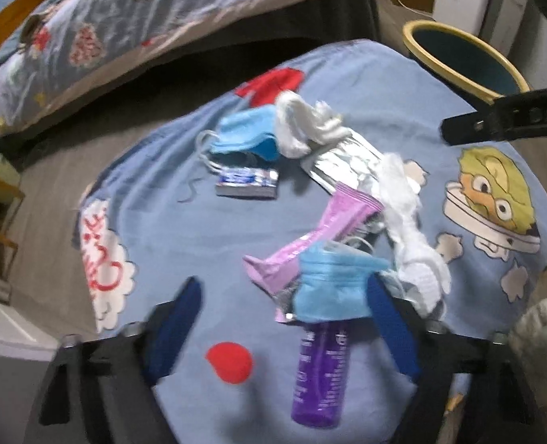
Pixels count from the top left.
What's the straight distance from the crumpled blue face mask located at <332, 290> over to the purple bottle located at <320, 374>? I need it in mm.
59
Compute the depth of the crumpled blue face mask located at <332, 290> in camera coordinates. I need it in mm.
134
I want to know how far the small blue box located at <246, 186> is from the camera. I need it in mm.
219
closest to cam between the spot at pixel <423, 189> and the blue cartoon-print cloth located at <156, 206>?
spot at pixel <423, 189>
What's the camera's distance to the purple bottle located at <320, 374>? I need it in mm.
135
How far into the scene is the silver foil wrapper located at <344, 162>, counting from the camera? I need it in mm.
215
